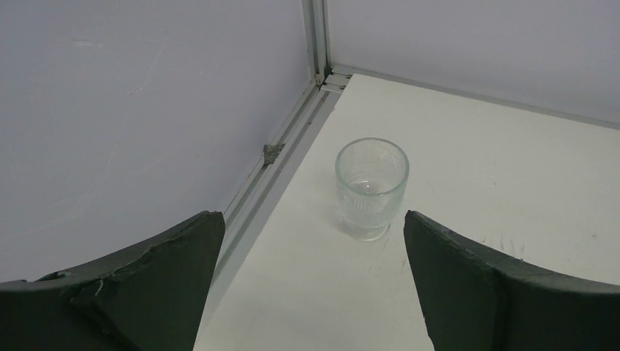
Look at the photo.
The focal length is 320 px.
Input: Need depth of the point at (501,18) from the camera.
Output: 0.391 m or so.
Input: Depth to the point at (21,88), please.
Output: 0.189 m or so.
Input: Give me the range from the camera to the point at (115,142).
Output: 0.261 m from the camera.
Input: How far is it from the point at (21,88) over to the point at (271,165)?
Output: About 0.311 m.
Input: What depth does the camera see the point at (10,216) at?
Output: Roughly 0.205 m from the viewpoint.
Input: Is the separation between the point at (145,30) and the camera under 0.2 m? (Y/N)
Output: N
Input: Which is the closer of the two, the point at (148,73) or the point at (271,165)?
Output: The point at (148,73) is nearer.
